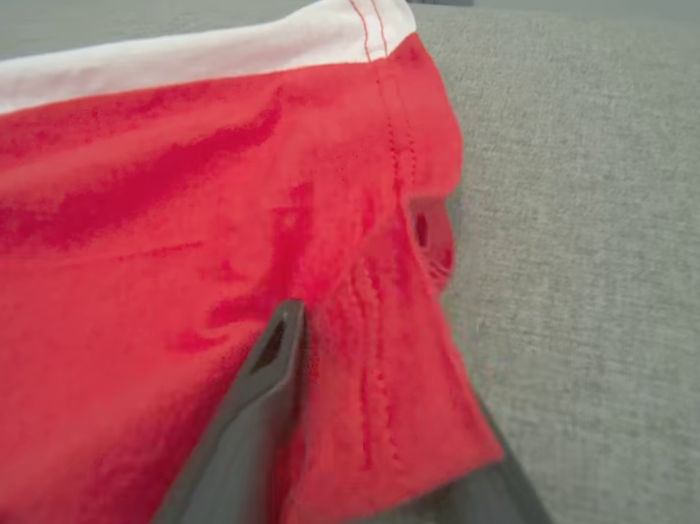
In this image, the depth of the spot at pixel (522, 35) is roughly 181 millimetres.
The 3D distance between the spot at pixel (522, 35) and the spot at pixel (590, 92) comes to 45 millimetres.
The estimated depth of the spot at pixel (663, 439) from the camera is 85 millimetres.
